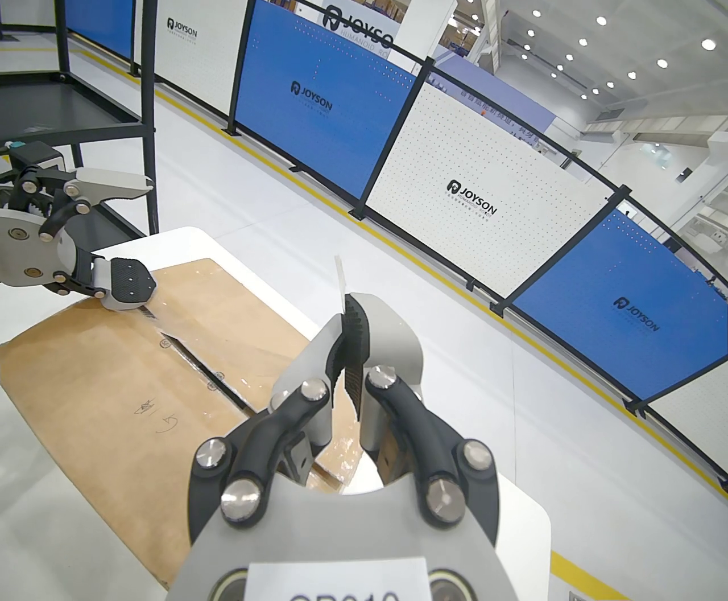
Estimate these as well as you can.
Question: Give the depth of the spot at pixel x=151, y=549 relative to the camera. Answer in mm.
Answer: 176 mm

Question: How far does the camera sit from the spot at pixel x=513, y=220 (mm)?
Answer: 1943 mm

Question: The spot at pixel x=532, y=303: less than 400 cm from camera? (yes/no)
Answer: Yes

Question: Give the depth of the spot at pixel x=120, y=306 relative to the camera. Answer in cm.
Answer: 25.4 cm

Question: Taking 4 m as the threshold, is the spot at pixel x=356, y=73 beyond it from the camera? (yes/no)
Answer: No

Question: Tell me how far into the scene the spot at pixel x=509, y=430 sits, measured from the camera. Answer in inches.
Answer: 56.3 in

